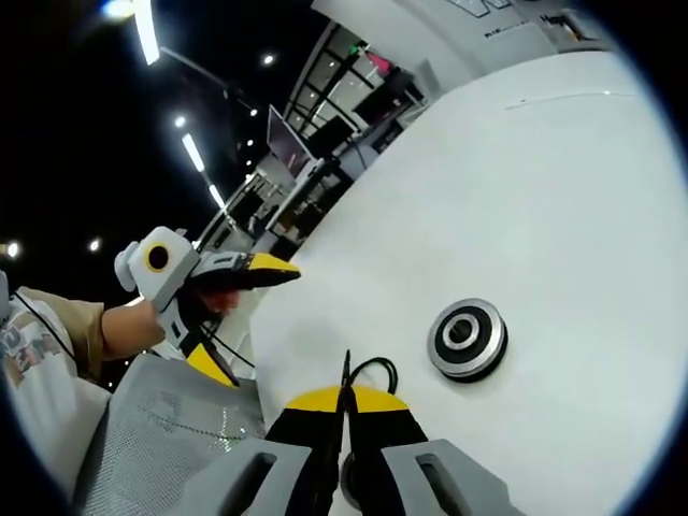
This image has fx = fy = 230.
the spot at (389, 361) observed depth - 14 cm
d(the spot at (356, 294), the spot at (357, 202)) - 28 cm
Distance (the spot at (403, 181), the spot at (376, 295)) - 23 cm
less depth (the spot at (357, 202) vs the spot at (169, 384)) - The spot at (169, 384)
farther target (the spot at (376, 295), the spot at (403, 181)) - The spot at (403, 181)
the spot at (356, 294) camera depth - 24 cm
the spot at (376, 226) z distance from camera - 31 cm
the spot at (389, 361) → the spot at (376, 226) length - 21 cm
